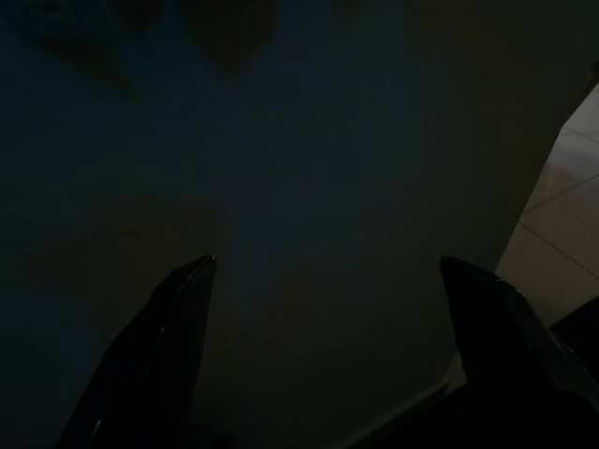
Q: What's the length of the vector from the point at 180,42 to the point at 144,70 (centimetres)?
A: 2.0 cm
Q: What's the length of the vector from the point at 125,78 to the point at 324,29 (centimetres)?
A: 10.2 cm
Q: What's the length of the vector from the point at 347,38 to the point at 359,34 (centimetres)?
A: 0.8 cm
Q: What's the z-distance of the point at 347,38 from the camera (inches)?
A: 8.2 in
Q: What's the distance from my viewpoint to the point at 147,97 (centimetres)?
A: 17.9 cm
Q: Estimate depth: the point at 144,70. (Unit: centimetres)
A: 17.0 cm
